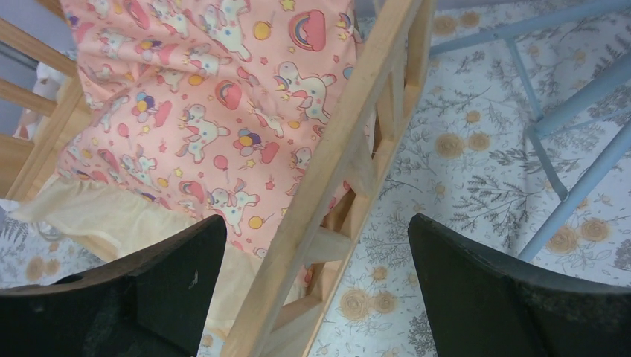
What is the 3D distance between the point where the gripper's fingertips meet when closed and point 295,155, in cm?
21.3

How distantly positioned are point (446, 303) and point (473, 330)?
0.019m

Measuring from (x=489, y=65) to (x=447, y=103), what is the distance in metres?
0.084

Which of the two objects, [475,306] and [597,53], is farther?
[597,53]

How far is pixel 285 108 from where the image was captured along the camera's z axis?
296mm

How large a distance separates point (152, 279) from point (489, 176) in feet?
1.504

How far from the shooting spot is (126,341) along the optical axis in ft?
0.242

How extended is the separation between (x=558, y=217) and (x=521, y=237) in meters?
0.110

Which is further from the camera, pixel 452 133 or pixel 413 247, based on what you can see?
pixel 452 133

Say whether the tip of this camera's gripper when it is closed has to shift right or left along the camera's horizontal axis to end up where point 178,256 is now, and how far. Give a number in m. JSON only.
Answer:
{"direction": "left", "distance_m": 0.043}

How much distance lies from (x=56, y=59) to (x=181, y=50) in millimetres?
293

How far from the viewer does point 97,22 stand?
36.7cm

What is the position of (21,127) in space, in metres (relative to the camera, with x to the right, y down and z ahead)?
(-0.537, -0.099, 0.574)

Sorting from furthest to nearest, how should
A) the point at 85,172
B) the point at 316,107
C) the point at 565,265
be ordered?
the point at 85,172 → the point at 565,265 → the point at 316,107

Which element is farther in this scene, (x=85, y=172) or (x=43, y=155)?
(x=43, y=155)

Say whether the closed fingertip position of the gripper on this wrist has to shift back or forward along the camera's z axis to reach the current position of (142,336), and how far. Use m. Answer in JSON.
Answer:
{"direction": "back", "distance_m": 0.069}

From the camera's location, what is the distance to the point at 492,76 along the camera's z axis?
475 mm

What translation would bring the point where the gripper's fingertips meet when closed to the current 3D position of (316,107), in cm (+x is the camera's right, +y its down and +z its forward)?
(-0.1, -8.6, 14.4)

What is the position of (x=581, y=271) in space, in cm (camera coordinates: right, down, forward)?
(32.6, 11.1, 39.5)

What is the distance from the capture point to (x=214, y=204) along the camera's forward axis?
35.1cm

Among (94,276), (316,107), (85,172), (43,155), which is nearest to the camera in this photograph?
(94,276)

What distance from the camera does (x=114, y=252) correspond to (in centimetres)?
46.9

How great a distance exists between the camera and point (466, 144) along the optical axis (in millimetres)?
462

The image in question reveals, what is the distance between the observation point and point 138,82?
37.6 cm

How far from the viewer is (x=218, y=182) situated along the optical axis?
34.0 centimetres

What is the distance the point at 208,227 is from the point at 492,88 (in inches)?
18.93

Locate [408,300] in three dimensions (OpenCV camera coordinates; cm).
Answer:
(12.3, 16.2, 43.7)
